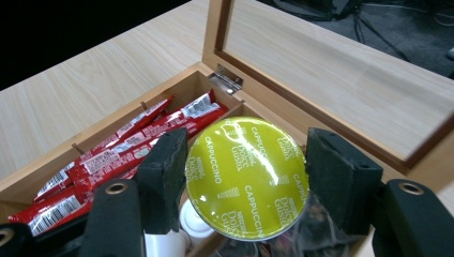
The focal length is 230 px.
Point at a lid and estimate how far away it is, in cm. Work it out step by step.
Pixel: (247, 184)
Edges: (247, 117), (247, 240)
Size in the image = 240 - 117 = 123 px
Actual size: about 4.6 cm
Depth = focal length * actual size / size in the image = 230 * 4.6 / 123 = 8.6 cm
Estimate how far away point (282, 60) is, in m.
0.364
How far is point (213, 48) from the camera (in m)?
0.240
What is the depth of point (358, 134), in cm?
16.8
